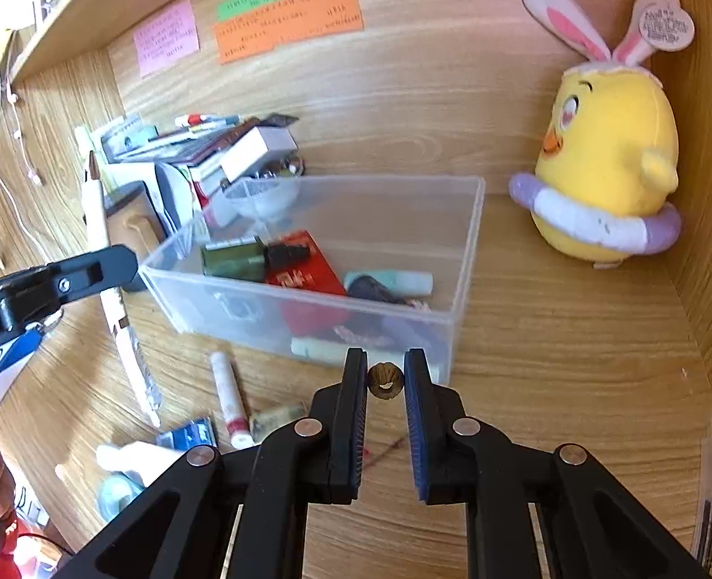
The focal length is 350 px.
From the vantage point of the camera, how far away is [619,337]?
201mm

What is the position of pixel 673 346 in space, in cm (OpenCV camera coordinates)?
(23.6, 4.7, 17.6)

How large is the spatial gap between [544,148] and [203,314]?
0.319 meters

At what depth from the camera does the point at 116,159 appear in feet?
1.269

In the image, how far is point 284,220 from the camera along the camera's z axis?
37.6cm

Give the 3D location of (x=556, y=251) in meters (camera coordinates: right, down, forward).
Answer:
(0.188, -0.034, 0.287)

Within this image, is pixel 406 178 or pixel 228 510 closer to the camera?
pixel 228 510

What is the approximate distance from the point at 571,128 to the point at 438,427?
244mm

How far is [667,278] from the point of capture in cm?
22.4

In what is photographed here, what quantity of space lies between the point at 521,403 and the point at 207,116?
0.501 m

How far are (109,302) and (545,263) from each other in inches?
12.72

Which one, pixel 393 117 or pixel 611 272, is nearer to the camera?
pixel 611 272

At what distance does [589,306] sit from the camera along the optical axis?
23.0 centimetres

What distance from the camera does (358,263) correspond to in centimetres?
33.0

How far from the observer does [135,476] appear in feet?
0.579

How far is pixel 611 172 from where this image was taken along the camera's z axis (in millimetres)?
183

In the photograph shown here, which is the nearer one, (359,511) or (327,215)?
(359,511)

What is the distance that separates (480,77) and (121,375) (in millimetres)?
472

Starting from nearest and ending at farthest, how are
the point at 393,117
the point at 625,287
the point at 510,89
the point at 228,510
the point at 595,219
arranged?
the point at 228,510
the point at 595,219
the point at 625,287
the point at 510,89
the point at 393,117

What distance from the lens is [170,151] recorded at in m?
0.351

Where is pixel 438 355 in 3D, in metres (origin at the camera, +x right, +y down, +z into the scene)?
(0.046, 0.038, 0.190)

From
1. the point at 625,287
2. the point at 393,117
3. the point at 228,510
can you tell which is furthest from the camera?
the point at 393,117

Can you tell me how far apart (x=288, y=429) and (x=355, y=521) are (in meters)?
0.121
